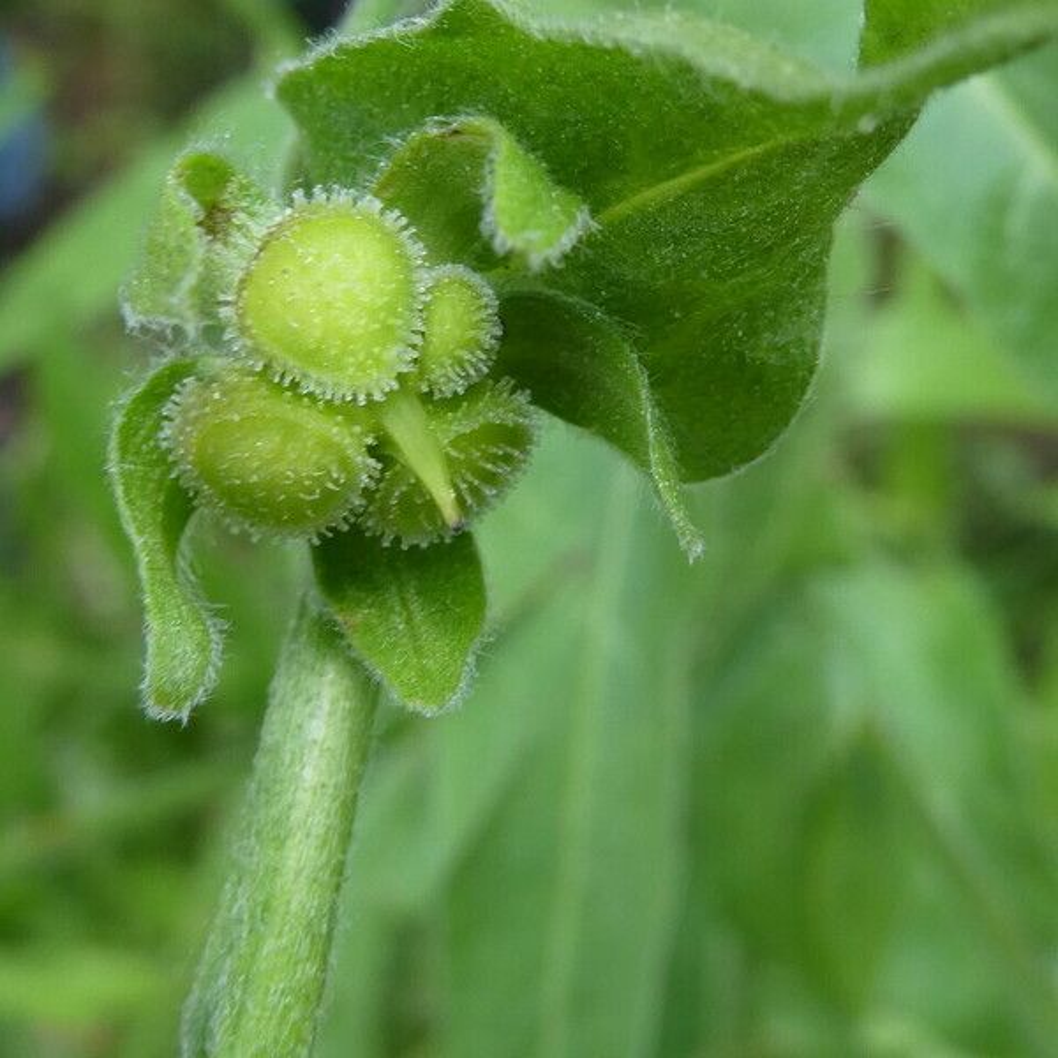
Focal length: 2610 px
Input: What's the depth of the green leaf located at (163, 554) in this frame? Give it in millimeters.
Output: 81 millimeters
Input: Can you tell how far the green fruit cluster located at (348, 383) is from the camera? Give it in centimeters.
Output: 7.9 centimeters
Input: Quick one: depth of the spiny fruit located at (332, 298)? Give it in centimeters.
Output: 7.9 centimeters
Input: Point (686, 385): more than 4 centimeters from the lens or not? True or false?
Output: true
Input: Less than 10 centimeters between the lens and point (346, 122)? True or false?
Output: true
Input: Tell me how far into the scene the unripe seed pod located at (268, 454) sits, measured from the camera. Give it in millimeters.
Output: 81 millimeters
